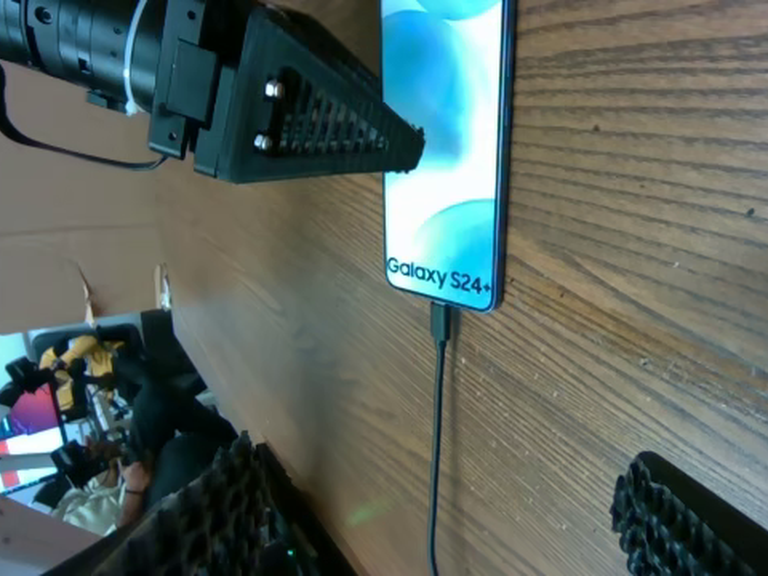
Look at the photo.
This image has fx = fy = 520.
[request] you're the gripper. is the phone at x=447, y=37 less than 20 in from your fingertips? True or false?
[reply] True
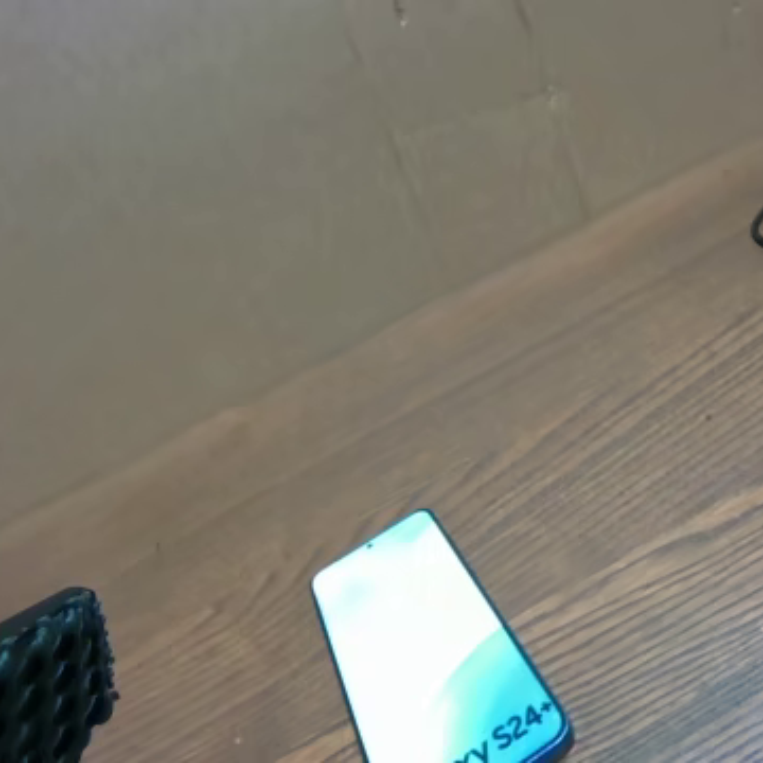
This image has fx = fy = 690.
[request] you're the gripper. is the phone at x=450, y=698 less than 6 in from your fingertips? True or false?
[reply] False
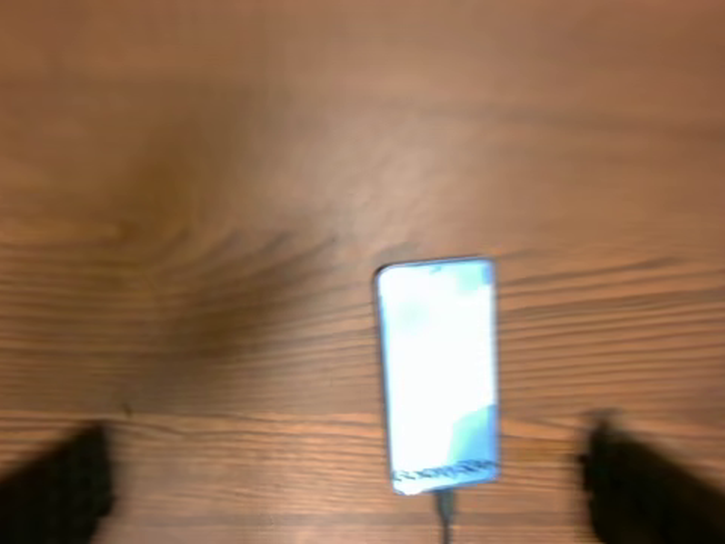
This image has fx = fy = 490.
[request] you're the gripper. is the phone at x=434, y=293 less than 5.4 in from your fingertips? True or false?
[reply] False
